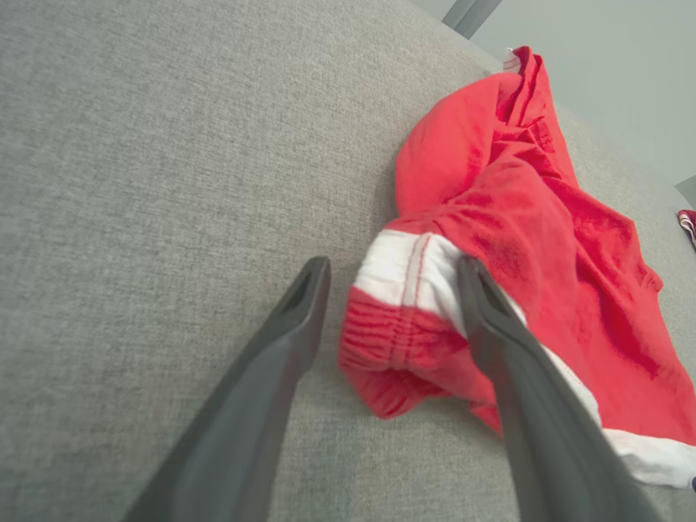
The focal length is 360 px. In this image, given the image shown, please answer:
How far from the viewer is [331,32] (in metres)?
0.208

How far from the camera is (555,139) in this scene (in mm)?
236

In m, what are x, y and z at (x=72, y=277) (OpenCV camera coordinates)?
(-0.078, 0.005, 0.105)

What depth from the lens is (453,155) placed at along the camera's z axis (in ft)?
0.520

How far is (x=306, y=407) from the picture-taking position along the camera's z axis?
0.395ft

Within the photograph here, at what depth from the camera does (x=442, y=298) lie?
9.0 cm

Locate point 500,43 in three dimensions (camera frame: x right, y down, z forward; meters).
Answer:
(0.294, -0.421, 0.635)

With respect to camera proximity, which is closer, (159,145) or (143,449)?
(143,449)

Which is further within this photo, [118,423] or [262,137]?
[262,137]

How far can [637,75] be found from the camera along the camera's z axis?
68.8 centimetres

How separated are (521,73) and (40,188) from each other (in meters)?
0.283

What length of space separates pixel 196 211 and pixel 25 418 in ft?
0.236

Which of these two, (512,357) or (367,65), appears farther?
(367,65)

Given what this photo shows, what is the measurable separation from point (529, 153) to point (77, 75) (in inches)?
8.44

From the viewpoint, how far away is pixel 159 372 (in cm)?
10.6

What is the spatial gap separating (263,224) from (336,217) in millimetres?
32

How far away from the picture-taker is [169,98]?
14.0cm

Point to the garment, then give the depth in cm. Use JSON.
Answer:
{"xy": [543, 238], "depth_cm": 11.6}
